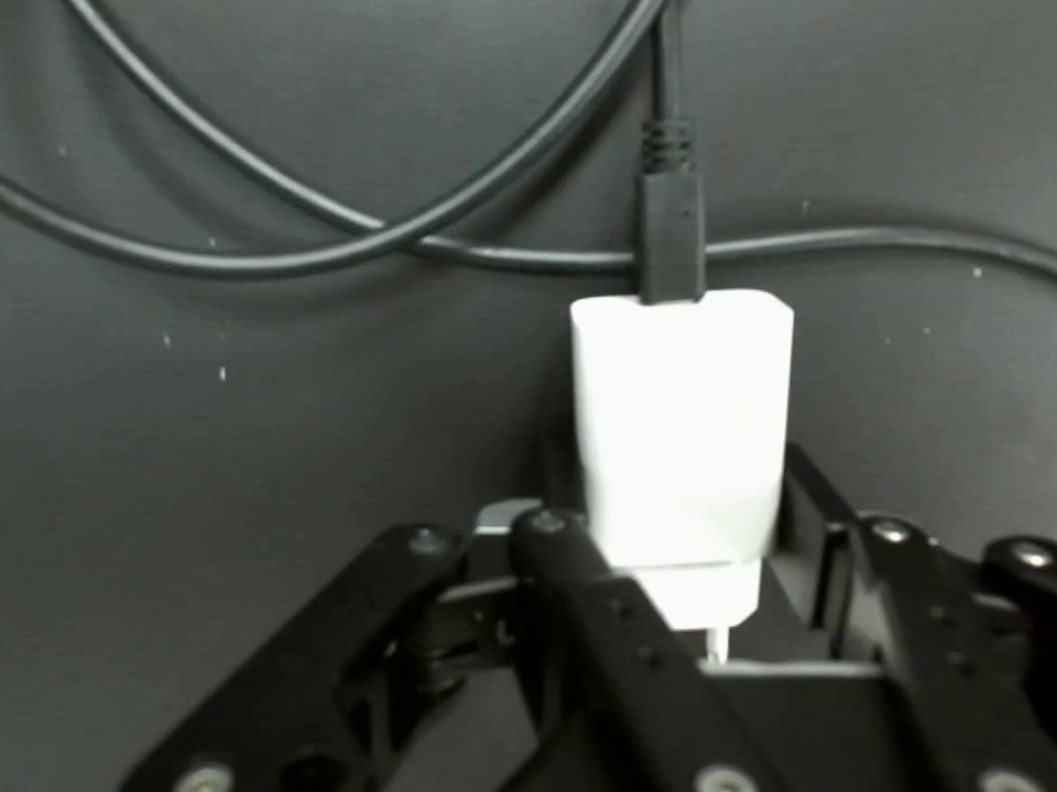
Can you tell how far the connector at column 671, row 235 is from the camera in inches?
approximately 5.7 in

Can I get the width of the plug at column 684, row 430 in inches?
approximately 1.5 in

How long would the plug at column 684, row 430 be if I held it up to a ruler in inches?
approximately 2.6 in

